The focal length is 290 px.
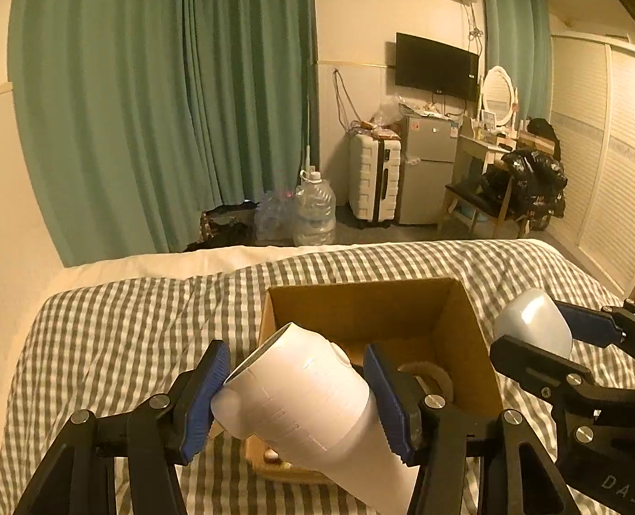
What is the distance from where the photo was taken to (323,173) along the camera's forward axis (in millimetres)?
2153

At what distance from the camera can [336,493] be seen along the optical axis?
222 millimetres

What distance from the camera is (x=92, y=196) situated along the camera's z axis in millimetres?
779

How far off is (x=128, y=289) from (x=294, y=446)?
1.420ft

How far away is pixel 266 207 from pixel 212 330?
1.687 meters

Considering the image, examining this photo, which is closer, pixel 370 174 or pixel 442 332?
pixel 442 332

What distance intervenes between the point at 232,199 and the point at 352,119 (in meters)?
1.103

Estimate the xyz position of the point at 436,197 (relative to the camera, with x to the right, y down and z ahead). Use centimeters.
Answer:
(85.6, -43.3, 189.3)

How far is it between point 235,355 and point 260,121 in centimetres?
197.1

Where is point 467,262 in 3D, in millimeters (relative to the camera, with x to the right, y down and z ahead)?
(273, 7, 469)

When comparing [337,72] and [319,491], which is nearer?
[319,491]

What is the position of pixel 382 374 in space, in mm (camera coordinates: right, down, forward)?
(23, 40, 91)

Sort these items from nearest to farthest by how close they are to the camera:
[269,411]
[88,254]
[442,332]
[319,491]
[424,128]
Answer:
[269,411] < [319,491] < [442,332] < [88,254] < [424,128]

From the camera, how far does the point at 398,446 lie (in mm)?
68

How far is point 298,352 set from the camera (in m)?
0.095

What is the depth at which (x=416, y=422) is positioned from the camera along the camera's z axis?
0.068m

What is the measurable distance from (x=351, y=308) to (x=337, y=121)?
6.336 ft

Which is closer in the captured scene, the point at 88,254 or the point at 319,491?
the point at 319,491

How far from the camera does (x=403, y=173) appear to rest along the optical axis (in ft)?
5.949

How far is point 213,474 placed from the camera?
0.220 metres

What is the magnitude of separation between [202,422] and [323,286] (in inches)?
9.28

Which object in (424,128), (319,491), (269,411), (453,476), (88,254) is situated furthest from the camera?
(424,128)

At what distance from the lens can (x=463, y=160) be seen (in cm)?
183.9
